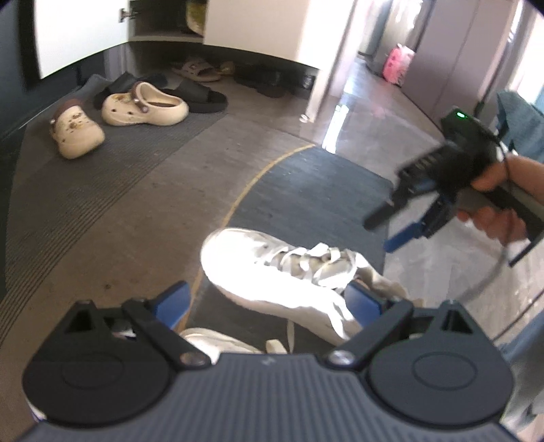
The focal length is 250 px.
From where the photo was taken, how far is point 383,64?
1497 millimetres

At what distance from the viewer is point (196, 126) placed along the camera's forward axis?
0.602 meters

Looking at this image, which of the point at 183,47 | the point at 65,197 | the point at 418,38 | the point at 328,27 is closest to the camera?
the point at 65,197

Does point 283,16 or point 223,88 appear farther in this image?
point 223,88

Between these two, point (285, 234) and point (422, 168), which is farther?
point (285, 234)

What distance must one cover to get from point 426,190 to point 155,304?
242mm

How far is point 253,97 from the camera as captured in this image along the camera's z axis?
77.9cm

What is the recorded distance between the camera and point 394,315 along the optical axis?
0.264ft

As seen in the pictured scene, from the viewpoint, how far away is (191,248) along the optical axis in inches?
15.14

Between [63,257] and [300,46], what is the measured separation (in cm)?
74.0

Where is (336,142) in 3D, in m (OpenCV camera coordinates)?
(0.180, -0.233, 0.677)

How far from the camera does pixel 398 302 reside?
89 millimetres

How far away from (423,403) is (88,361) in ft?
0.274

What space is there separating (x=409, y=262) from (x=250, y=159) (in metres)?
0.401

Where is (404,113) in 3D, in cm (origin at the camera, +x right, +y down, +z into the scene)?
(64.9, -54.8, 104.8)

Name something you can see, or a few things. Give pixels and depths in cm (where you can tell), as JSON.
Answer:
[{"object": "white lace-up sneaker", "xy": [272, 272]}, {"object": "dark mat", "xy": [313, 190], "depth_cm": 51.8}, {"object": "open shoe cabinet", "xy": [163, 30], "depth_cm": 72.0}, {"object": "grey mat", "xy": [101, 163], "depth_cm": 46.5}]

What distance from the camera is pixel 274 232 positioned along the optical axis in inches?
16.97

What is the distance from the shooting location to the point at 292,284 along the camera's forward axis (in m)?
0.279
